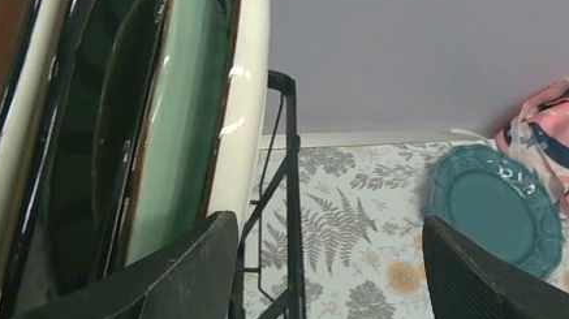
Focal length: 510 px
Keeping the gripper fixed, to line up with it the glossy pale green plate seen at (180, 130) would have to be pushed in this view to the right.
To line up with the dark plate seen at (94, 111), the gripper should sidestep left.
